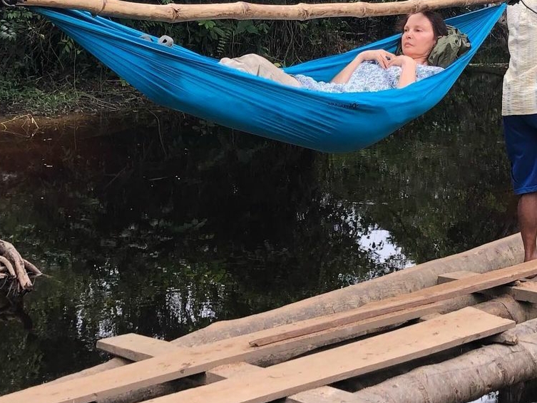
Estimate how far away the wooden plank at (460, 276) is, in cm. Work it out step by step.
Edge pixels: (437, 283), (479, 274)
Physical size ≈ 15.2 cm
Size in the image = √((479 - 437)² + (283 - 274)²) = 43 px
Focal length ≈ 900 px
Distance = focal length × physical size / size in the image = 900 × 15.2 / 43 = 318.1 cm
